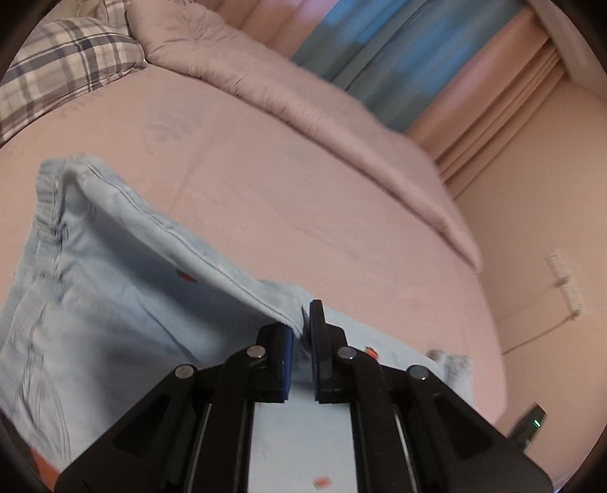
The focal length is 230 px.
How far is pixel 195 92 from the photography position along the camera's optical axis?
42.5 centimetres

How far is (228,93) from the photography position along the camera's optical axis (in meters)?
0.510

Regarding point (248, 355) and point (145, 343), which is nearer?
point (248, 355)

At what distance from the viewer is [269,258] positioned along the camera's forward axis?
281 mm

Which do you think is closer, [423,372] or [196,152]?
[423,372]

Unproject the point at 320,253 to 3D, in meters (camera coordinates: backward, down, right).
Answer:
(-0.338, 0.008, 0.022)

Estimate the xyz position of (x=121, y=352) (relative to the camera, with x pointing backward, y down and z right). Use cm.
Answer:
(-10.9, 7.1, -12.4)

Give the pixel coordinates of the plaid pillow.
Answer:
(64,71)

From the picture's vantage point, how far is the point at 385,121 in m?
1.197

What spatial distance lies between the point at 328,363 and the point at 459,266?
2.807 feet

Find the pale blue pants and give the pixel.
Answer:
(113,302)

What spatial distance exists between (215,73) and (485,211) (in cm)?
168.7

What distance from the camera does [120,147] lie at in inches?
9.06

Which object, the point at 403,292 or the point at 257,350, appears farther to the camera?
the point at 403,292

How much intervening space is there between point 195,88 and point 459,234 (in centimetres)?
99.5

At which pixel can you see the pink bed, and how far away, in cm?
[304,189], 41.7 cm

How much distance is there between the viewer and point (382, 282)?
385 mm

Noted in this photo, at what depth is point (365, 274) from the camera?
1.219ft

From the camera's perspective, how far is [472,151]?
1210 millimetres

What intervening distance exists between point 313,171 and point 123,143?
377 mm
